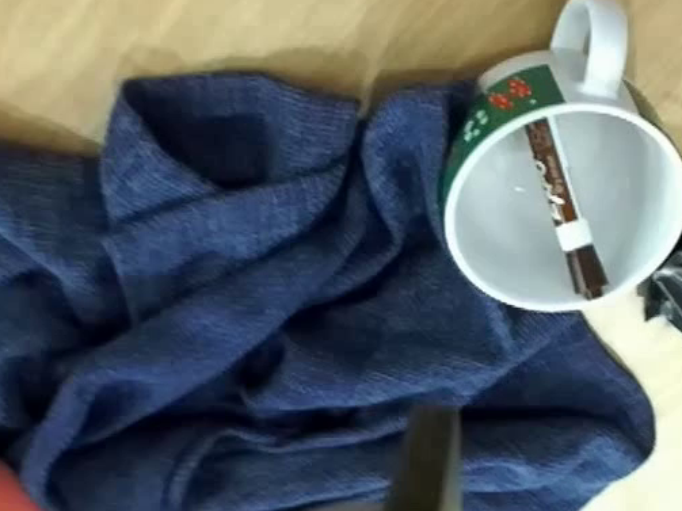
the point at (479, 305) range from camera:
21.6 inches.
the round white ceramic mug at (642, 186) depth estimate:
19.8 inches.
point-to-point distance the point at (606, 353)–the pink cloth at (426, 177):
Not in frame.
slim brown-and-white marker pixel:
(564, 205)
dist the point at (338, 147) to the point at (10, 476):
10.6 inches.
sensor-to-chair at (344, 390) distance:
No chair in this image.
